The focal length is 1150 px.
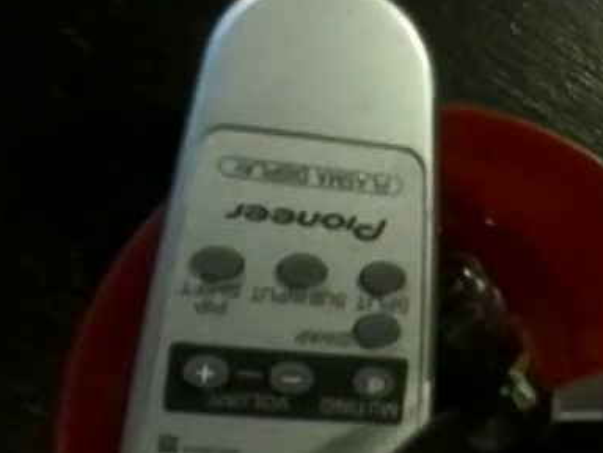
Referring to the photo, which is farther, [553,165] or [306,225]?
[553,165]

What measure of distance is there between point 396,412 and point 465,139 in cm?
6.0

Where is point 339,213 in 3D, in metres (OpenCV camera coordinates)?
(0.006, -0.002, 0.178)

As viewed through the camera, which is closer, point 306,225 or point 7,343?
point 306,225

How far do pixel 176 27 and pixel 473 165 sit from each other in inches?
2.73

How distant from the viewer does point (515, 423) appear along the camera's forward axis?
0.12m

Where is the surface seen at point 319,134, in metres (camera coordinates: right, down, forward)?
(0.003, -0.014, 0.177)

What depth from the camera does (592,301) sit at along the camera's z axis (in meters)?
0.23

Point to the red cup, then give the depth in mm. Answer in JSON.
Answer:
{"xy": [580, 211], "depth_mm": 222}

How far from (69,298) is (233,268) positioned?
3.09 inches

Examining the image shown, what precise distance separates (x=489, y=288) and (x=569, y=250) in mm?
34

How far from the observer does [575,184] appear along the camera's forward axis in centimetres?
21.8

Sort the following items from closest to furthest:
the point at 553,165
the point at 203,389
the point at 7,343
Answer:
the point at 203,389 < the point at 553,165 < the point at 7,343

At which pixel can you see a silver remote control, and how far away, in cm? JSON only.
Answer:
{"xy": [275, 320], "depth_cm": 17.8}

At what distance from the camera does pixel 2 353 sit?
245 mm

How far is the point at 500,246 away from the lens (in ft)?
0.77

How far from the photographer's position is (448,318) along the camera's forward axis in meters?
0.19

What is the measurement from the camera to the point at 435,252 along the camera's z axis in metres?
0.18

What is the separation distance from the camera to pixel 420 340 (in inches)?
7.09
